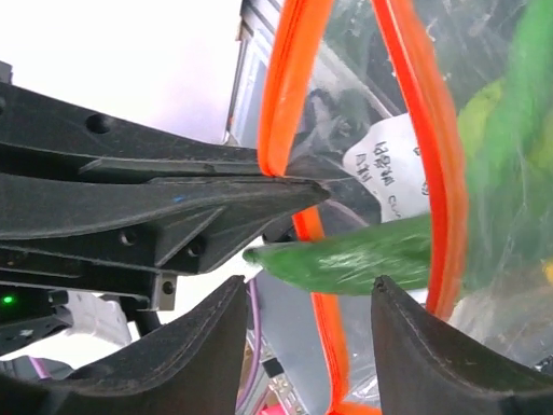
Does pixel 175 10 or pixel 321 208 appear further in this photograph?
pixel 175 10

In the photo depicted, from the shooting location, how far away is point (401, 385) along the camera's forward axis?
0.10 metres

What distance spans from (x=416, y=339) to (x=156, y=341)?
5.1 cm

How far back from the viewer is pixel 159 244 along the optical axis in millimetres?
193

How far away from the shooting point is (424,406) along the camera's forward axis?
75mm

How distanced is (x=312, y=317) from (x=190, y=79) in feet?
1.22

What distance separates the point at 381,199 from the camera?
176 mm

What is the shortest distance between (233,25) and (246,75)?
0.07 metres

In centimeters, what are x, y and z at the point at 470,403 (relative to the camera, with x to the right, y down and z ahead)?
(2.3, 2.3, 5.2)

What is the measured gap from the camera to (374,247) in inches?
6.42

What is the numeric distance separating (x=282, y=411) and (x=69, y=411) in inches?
32.78

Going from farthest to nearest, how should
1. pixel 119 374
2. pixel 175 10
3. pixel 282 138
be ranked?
pixel 175 10
pixel 282 138
pixel 119 374

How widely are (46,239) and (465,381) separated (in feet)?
0.49

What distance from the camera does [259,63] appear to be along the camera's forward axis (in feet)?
2.07

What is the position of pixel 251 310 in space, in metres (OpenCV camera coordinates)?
(-0.042, 0.182, 0.821)

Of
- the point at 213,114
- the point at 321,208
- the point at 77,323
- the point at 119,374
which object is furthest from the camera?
the point at 213,114

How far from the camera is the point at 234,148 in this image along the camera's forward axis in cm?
16.9

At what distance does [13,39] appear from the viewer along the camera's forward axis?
514mm

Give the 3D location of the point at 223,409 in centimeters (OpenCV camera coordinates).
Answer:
(-1.2, 4.7, 10.8)

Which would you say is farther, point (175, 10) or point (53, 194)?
point (175, 10)

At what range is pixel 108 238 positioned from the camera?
18.2cm

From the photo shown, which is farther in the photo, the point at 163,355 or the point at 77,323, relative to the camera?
the point at 77,323

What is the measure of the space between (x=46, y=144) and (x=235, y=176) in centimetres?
6.3
